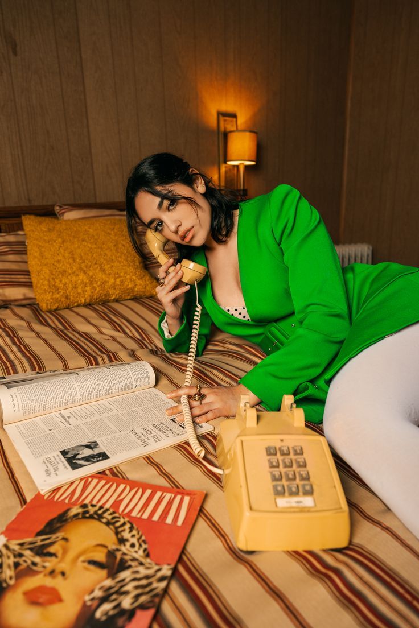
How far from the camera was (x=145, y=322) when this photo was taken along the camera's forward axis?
1.62 metres

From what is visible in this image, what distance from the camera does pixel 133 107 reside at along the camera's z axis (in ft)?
8.32

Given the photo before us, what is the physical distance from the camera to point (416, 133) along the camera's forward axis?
9.87ft

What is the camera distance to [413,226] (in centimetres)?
314

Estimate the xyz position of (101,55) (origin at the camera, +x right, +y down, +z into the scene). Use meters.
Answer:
(-0.63, -1.50, 2.38)

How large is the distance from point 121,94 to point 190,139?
0.51 metres

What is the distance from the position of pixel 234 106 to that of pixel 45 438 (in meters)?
2.74

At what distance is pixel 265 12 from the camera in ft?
9.50

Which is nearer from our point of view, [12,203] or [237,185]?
[12,203]

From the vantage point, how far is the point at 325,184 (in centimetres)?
351

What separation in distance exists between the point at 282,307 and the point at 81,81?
6.49 ft

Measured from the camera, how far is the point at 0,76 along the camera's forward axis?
6.96 ft

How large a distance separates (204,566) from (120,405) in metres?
0.48

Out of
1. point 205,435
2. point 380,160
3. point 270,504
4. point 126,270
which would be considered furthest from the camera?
point 380,160

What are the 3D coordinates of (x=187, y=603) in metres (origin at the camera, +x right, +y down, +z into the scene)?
(-0.03, 0.35, 0.50)

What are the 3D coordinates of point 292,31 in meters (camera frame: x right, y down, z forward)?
(0.62, -2.10, 3.04)

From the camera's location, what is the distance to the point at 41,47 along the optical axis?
2.20 metres

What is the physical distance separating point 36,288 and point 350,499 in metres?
1.46

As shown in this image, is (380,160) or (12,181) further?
(380,160)

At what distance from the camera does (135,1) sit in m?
2.43

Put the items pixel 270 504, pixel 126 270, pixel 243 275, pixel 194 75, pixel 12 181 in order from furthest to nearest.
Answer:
pixel 194 75
pixel 12 181
pixel 126 270
pixel 243 275
pixel 270 504

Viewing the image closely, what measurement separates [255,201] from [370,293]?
465 millimetres

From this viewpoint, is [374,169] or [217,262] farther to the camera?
[374,169]
